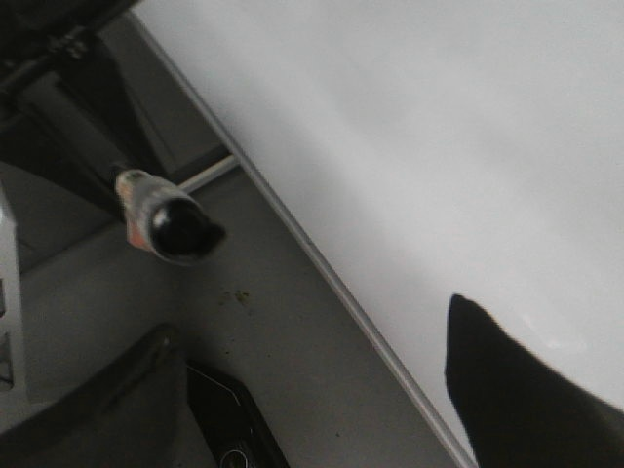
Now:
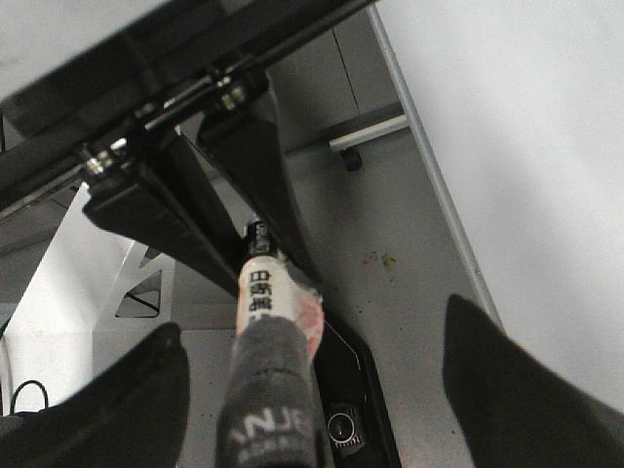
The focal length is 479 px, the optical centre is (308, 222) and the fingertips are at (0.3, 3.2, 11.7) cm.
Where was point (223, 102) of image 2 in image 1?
[71, 53]
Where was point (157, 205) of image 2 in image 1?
[38, 133]
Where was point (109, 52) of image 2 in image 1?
out of view
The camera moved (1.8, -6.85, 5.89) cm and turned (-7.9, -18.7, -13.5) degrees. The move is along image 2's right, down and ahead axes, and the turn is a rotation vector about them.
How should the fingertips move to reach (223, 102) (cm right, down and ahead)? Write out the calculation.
Match in image 1: (71, 53)
Lens distortion: small
Corrected for the turn = (71, 53) rotated by (7.9, 18.7, 13.5) degrees = (285, -39)
Parallax in y = -39 - 102 = -141 px
Pixels from centre = -39 - 222 = -261 px
Depth = (focal length × move down - pixels from centre × move ahead) / parallax = (479 × (-6.85) - (-261) × 5.89) / (-141) = (-3281.15 - (-1537.29)) / (-141) = -1743.86 / (-141) = 12.4 cm
Right of the camera = (x - centre x) × depth / focal length = (223 - 308) × 12.4 / 479 = -2.2 cm
Down from the camera = (y - centre y) × depth / focal length = (102 - 222) × 12.4 / 479 = -3.1 cm
Offset = (right, down, depth) - fingertips = (-2.2, -3.1, 12.4) - (0.3, 3.2, 11.7) = (-2.5, -6.3, 0.7) cm
Between the fingers? no
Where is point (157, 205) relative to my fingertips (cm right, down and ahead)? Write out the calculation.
Match in image 1: (38, 133)
Lens distortion: small
Corrected for the turn = (38, 133) rotated by (7.9, 18.7, 13.5) degrees = (242, 37)
Parallax in y = 37 - 205 = -168 px
Pixels from centre = 37 - 222 = -185 px
Depth = (focal length × move down - pixels from centre × move ahead) / parallax = (479 × (-6.85) - (-185) × 5.89) / (-168) = (-3281.15 - (-1089.65)) / (-168) = -2191.5 / (-168) = 13.0 cm
Right of the camera = (x - centre x) × depth / focal length = (157 - 308) × 13.0 / 479 = -4.1 cm
Down from the camera = (y - centre y) × depth / focal length = (205 - 222) × 13.0 / 479 = -0.5 cm
Offset = (right, down, depth) - fingertips = (-4.1, -0.5, 13.0) - (0.3, 3.2, 11.7) = (-4.4, -3.7, 1.3) cm
Between the fingers? no
